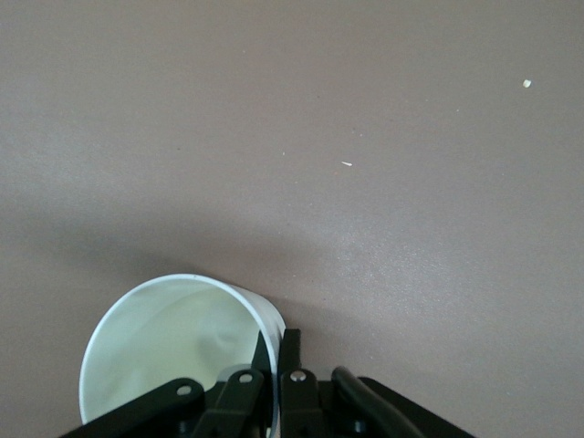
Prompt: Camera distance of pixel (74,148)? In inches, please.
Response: 8.5 inches

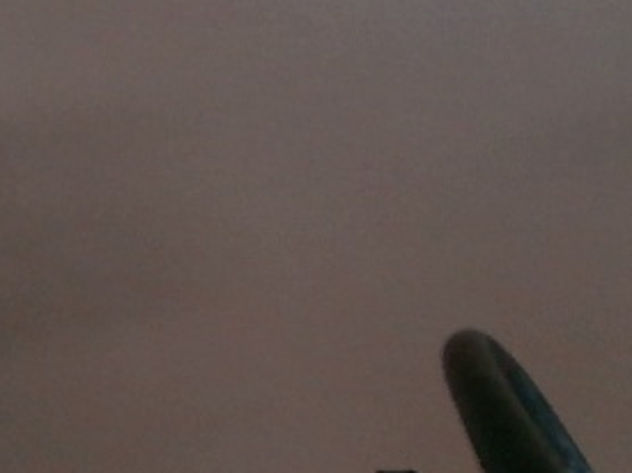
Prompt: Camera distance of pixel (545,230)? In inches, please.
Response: 21.5 inches

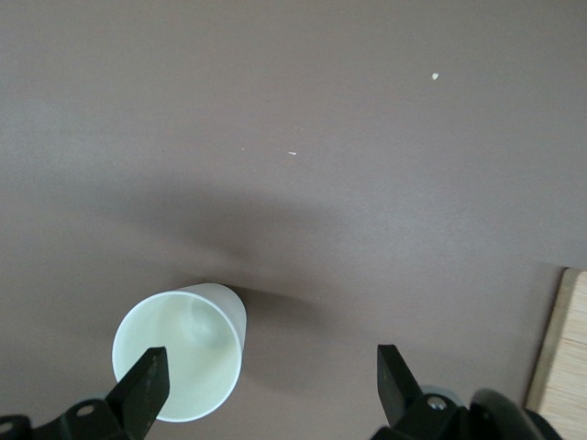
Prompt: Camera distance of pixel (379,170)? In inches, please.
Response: 10.9 inches

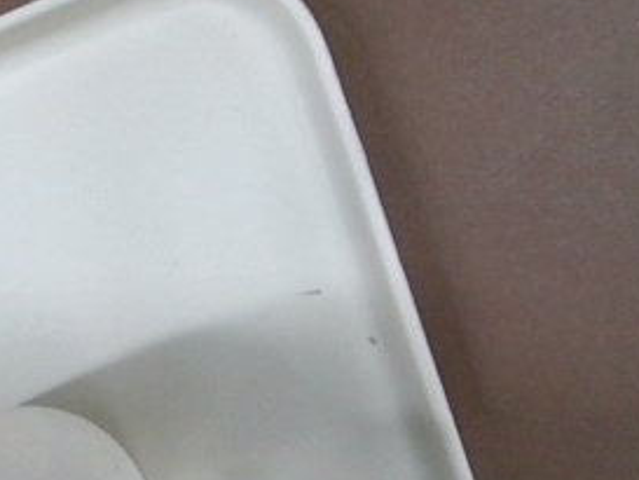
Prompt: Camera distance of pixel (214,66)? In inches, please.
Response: 8.0 inches

